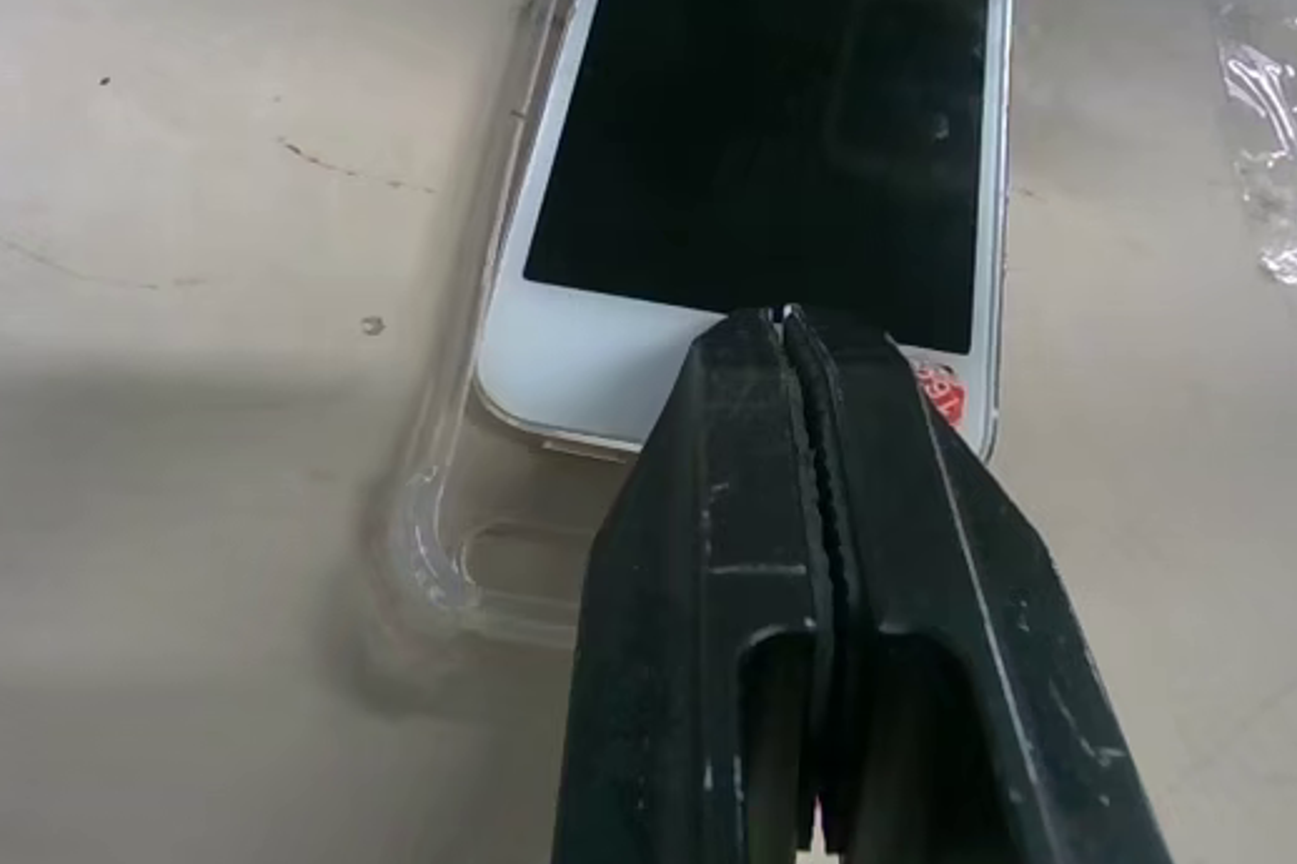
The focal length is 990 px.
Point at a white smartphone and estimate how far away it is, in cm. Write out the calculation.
Pixel: (774, 116)
Opposite edges: (555, 70), (1005, 90)
Apparent span = √((1005 − 555)² + (90 − 70)²) = 450 px
Physical span ≈ 5.7 cm
Distance = focal length × physical span / apparent span = 990 × 5.7 / 450 = 12.5 cm
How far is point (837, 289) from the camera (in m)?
0.109
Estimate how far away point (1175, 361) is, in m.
0.124
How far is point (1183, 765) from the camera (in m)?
0.098
